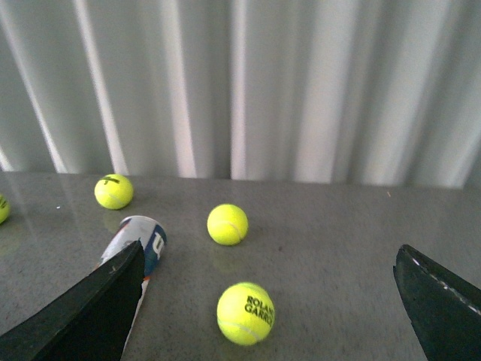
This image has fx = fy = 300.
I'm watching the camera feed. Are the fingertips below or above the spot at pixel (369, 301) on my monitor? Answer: above
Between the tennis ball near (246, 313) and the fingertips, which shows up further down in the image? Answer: the tennis ball near (246, 313)
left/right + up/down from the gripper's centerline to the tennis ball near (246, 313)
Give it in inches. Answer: left by 0.1, down by 8.5
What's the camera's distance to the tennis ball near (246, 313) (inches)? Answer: 12.8
